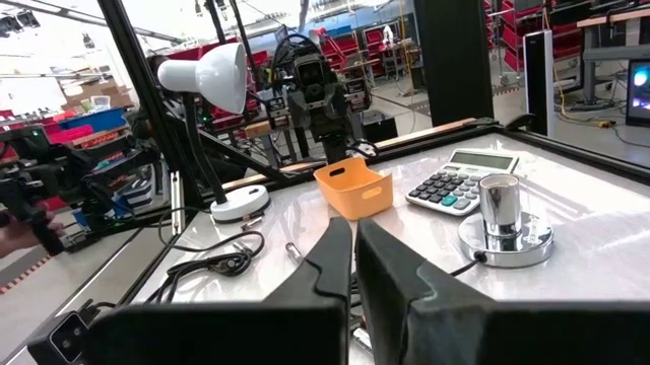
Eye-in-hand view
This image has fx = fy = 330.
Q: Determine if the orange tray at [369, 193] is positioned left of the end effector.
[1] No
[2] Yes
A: 1
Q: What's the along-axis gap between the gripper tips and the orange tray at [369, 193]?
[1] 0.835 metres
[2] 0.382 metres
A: 2
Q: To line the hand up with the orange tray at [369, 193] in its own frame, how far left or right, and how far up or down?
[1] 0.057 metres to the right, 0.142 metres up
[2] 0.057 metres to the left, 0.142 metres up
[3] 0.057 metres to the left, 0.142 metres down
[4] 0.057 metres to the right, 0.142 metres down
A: 4
